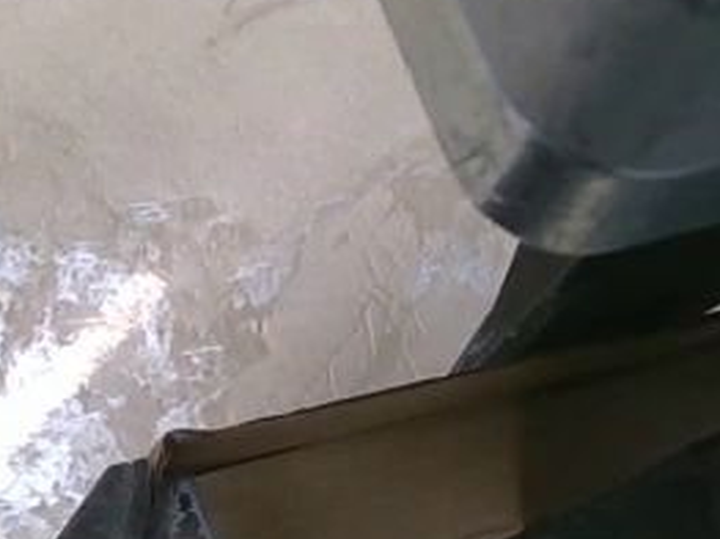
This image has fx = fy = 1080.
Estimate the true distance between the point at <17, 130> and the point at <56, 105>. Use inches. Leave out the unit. 0.5
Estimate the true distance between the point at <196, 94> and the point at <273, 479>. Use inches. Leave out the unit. 6.2
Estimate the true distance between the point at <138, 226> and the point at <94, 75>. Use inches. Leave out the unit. 1.8
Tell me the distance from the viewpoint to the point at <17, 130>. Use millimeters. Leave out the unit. 263
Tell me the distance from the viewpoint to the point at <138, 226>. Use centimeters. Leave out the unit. 26.5
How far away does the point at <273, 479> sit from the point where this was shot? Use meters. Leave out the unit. 0.153
